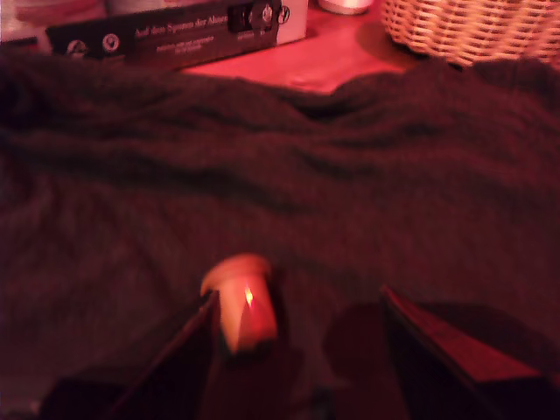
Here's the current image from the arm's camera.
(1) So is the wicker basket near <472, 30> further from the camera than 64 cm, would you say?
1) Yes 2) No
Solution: 2)
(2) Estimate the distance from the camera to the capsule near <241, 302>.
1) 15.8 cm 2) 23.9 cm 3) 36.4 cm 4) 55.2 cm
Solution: 1)
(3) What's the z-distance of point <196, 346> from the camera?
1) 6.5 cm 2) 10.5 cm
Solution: 2)
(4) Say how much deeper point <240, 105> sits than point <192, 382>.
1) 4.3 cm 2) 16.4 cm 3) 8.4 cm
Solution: 2)
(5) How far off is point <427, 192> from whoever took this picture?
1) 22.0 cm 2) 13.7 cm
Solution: 1)
